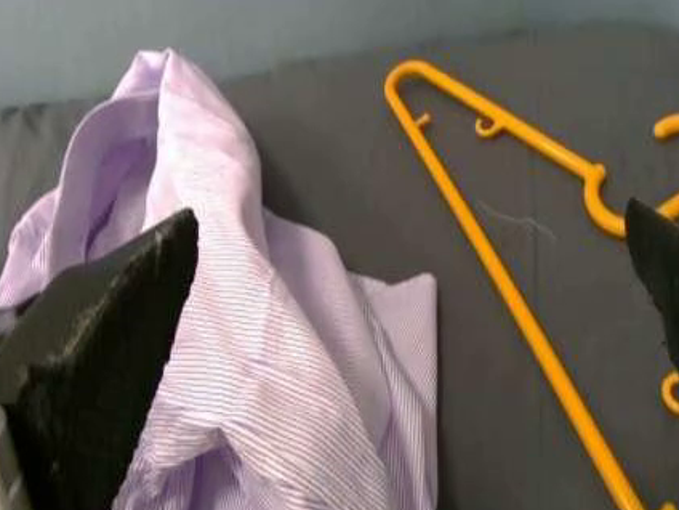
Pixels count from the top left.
- Depth-wise, the shirt at [293, 372] or the spot at [591, 332]: which comes first?
- The shirt at [293, 372], it seems.
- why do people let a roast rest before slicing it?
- resting helps the meat hold on to its juices when it's cut.
- How far is it from the spot at [293, 177] over to the shirt at [293, 372]?
- Just about 282mm.
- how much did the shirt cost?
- can't tell from the photo
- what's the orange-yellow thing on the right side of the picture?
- it's a clothes hanger.
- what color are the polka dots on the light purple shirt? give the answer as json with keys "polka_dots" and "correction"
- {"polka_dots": false, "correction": "the shirt has thin stripes, not polka dots"}
